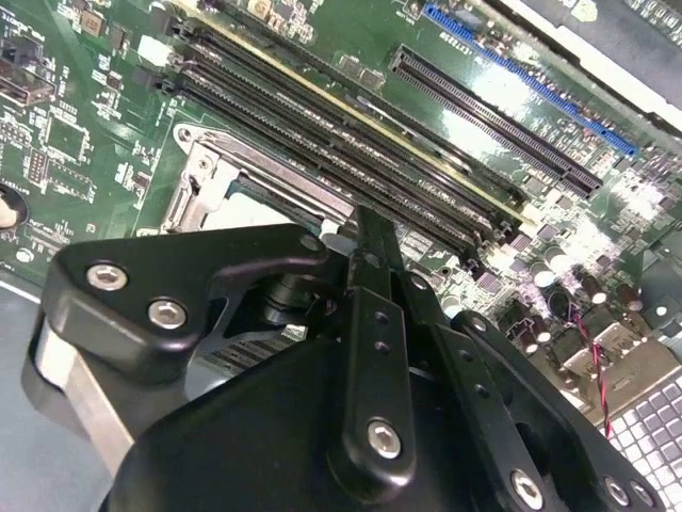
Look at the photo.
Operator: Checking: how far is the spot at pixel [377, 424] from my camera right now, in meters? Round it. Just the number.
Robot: 0.06
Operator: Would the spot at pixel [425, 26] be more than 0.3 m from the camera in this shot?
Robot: no
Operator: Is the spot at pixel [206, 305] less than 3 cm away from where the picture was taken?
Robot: no
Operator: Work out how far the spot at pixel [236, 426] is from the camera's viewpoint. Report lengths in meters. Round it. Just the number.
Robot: 0.06
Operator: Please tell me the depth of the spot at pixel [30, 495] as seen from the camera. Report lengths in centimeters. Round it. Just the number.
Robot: 16
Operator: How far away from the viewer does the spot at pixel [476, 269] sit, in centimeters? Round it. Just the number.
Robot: 17
